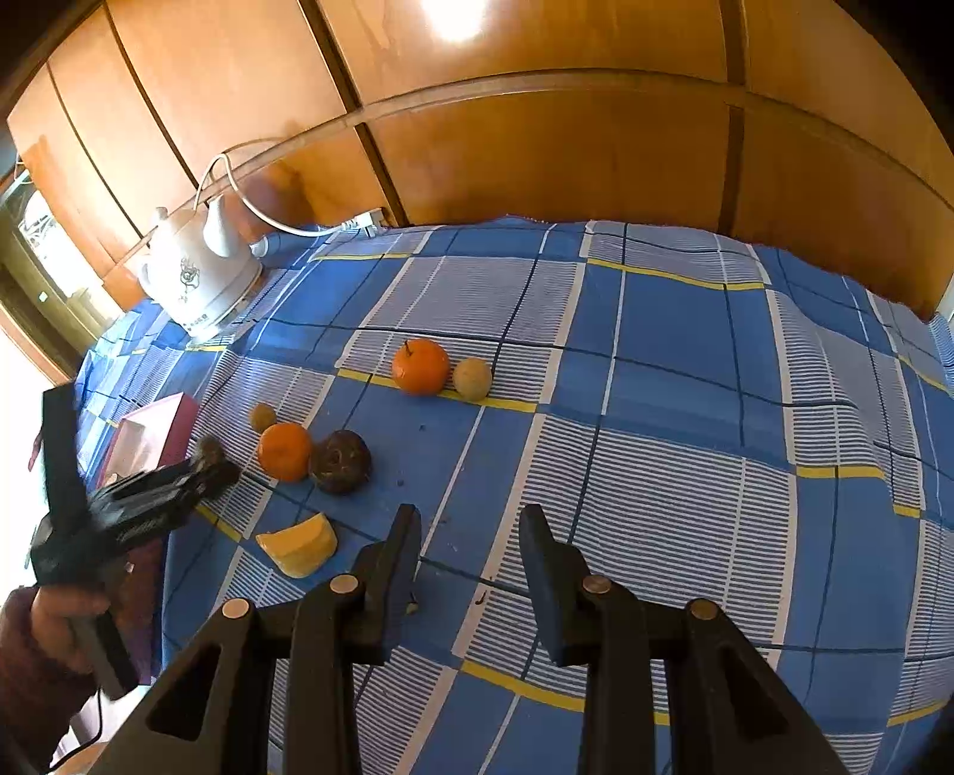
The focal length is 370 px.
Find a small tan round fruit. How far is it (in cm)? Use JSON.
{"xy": [471, 375], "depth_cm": 23.5}
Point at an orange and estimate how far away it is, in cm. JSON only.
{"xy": [283, 450], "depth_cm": 22.3}
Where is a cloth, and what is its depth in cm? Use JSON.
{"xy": [733, 426], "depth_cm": 18.7}
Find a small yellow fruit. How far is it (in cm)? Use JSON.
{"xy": [299, 550], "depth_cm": 18.8}
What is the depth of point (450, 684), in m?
0.152
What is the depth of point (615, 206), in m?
0.316
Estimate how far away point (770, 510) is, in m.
0.154
